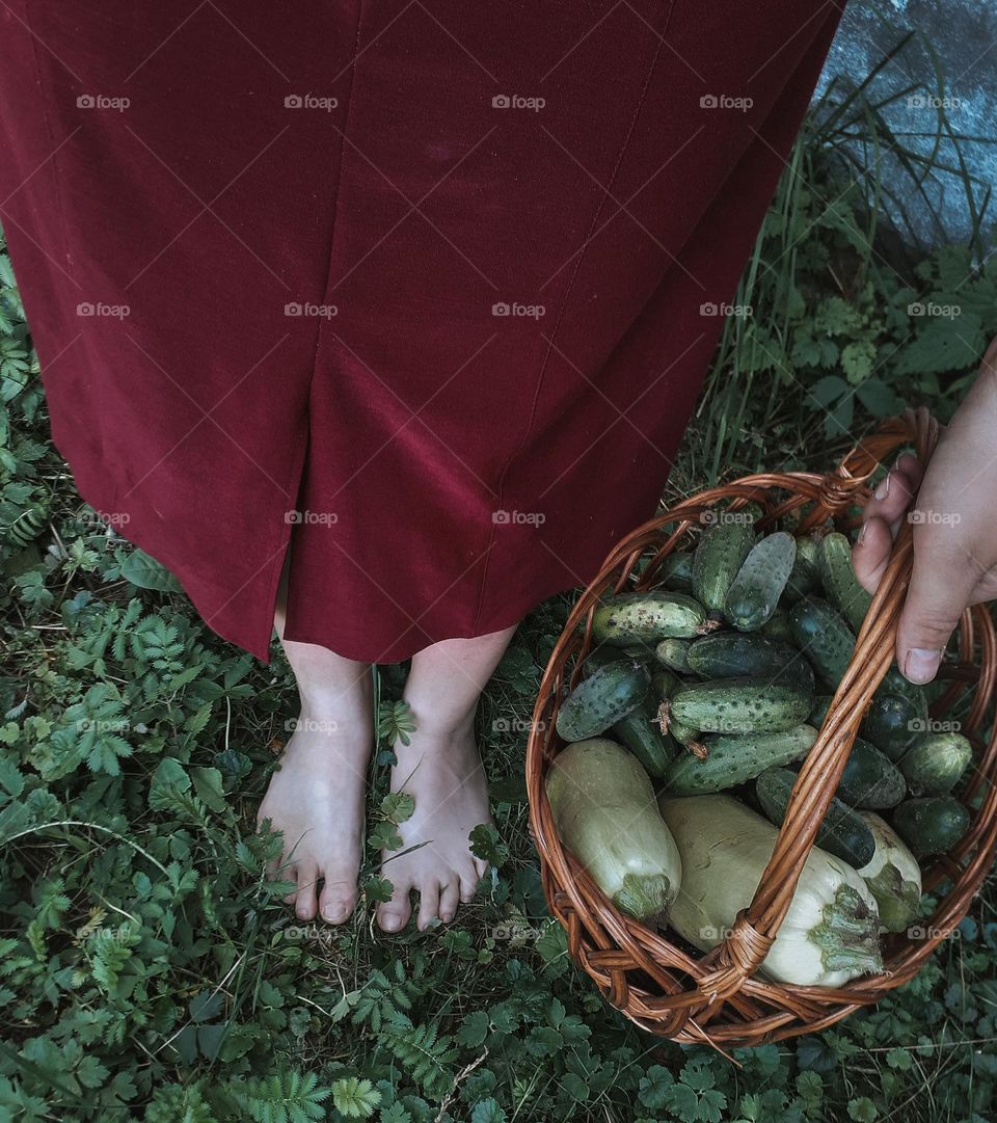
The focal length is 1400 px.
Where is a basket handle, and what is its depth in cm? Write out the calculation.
Location: (839, 713)
Edge pixels: (731, 992), (915, 412)
Size in the image = √((915 - 731)² + (992 - 412)²) = 608 px
True size ≈ 33.7 cm
Distance = focal length × true size / size in the image = 1400 × 33.7 / 608 = 77.6 cm
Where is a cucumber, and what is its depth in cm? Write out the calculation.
Location: (736, 759)
Edge pixels: (663, 784), (816, 733)
Size in the image = √((816 - 663)² + (784 - 733)²) = 161 px
True size ≈ 10.8 cm
Distance = focal length × true size / size in the image = 1400 × 10.8 / 161 = 93.9 cm
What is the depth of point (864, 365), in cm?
127.9
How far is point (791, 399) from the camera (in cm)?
130.1
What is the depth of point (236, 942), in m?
0.98
